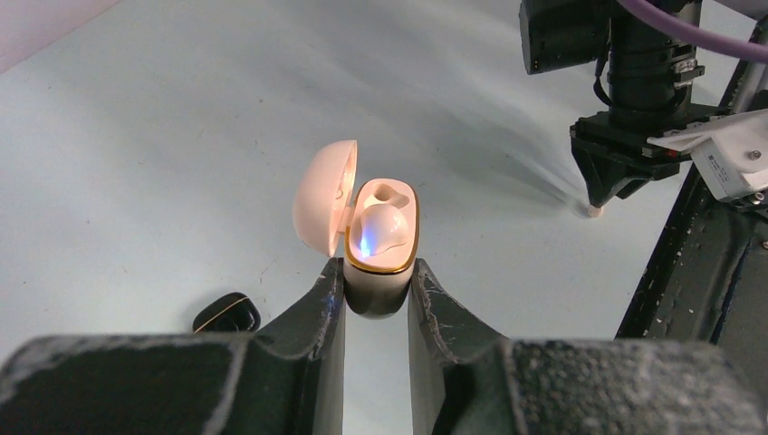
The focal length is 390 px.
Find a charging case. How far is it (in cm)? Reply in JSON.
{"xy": [329, 217], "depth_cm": 11.6}
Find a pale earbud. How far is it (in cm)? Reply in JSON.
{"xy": [382, 219], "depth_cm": 11.3}
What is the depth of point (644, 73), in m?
0.29
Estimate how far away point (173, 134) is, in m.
0.43
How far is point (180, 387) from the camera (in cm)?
3.4
